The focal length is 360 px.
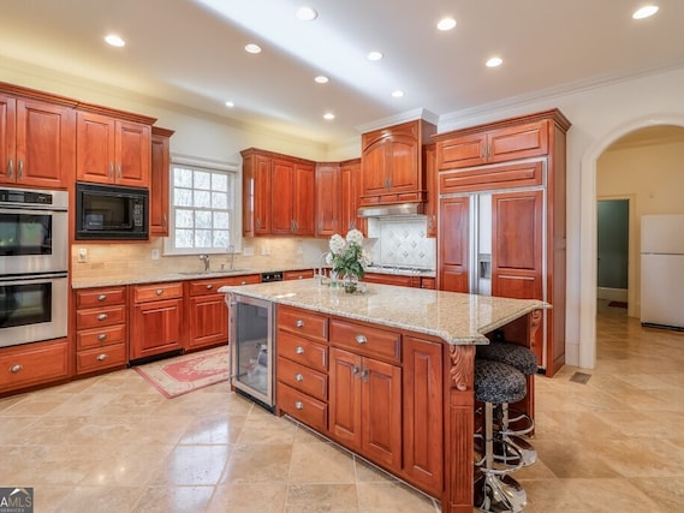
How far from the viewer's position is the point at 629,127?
3.59 metres

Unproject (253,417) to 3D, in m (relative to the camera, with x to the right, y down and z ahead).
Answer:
(-0.68, 1.23, 2.74)

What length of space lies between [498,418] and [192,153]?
14.9 ft

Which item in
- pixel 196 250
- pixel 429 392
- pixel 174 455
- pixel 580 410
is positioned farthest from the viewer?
pixel 196 250

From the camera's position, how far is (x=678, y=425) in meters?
2.58

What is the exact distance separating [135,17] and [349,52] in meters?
1.69

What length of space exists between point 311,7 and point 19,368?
3.76m

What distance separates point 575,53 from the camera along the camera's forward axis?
3.17 m

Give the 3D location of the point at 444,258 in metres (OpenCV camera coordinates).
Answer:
(1.21, 0.03, 4.22)

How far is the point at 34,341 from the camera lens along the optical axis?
3126 mm

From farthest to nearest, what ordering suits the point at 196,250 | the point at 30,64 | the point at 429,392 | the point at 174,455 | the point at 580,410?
the point at 196,250 > the point at 30,64 > the point at 580,410 > the point at 174,455 > the point at 429,392

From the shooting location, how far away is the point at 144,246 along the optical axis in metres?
4.33

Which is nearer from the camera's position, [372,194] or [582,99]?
[582,99]

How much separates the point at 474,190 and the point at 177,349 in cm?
381

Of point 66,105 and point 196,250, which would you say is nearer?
point 66,105

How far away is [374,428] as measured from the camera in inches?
80.2

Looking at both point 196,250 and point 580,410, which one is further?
point 196,250

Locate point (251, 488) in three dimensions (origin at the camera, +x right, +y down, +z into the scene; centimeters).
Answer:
(-49, 126, 194)

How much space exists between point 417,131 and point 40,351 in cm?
465

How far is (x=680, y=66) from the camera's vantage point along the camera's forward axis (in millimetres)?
3336

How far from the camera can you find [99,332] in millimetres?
3517

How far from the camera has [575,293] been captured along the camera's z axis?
3.84m

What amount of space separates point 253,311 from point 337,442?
121cm
